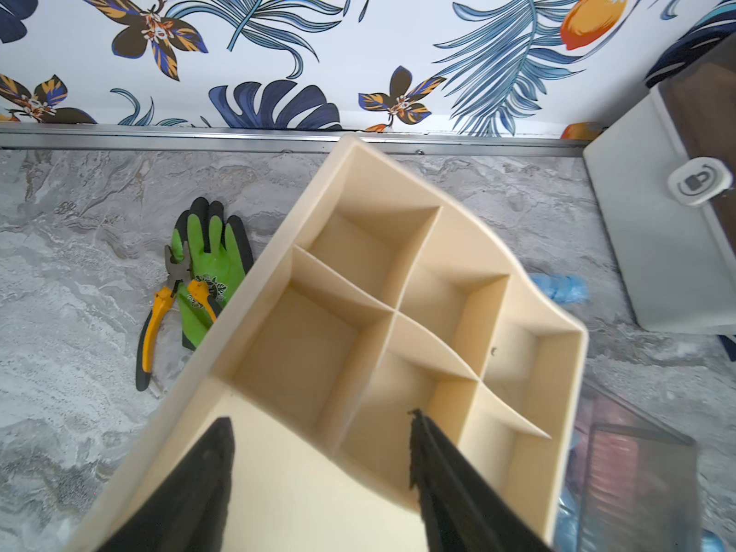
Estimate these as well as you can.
In a straight line, how far is the green glove at (x=219, y=250) from the fingertips (cm)? Roughly is fine. Answer in JSON.
=> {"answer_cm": 33}
Is the organizer at (x=388, y=313) positioned to the left or right of the gripper in this frame? Answer in JSON.
=> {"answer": "right"}
Looking down the gripper's axis, how far ahead of the tips is the organizer at (x=388, y=313) (cm)? Roughly is fine. Answer in JSON.
=> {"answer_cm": 4}
